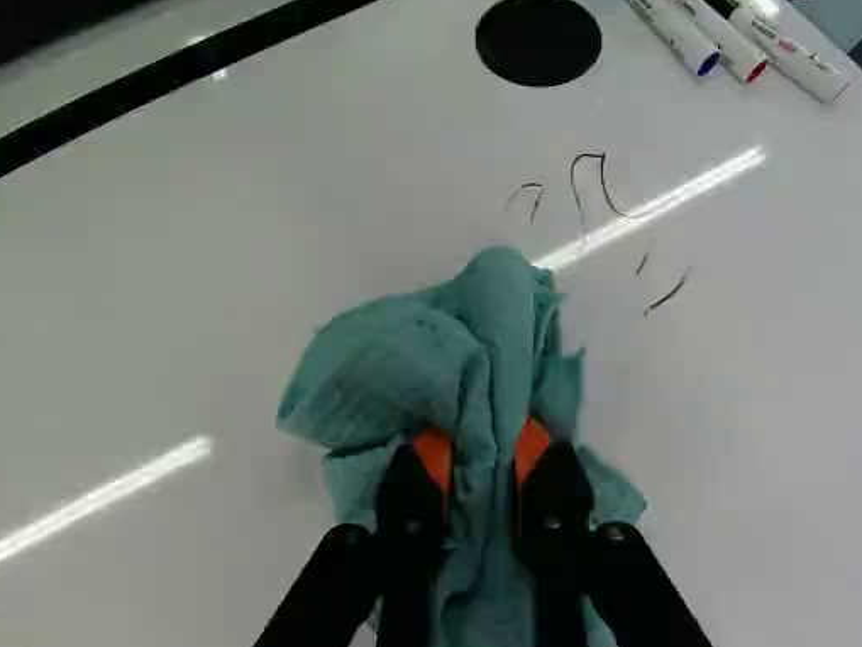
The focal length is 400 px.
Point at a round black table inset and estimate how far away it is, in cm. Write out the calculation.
Location: (541, 41)
Edges: (475, 40), (602, 40)
Size in pixels = 602 - 475 = 127 px
Real size ≈ 9.2 cm
Distance = focal length × real size / size in pixels = 400 × 9.2 / 127 = 29.0 cm
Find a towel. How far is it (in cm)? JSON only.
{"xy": [407, 356], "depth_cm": 12.4}
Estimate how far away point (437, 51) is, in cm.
28.8
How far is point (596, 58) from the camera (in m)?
0.285
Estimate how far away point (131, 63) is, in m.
0.284
